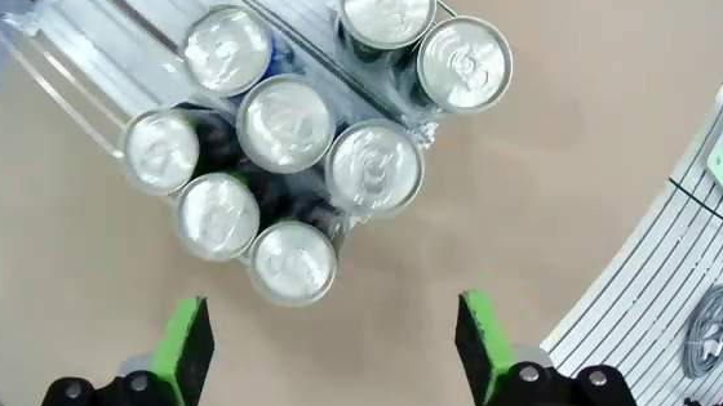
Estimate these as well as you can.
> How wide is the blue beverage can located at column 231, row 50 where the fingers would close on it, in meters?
0.048 m
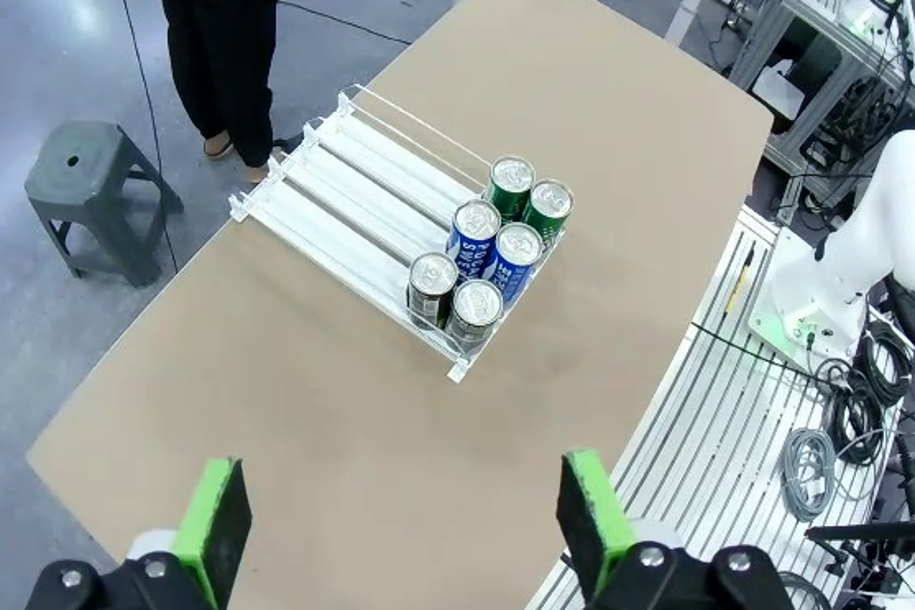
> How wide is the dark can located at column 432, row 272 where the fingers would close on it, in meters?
0.045 m
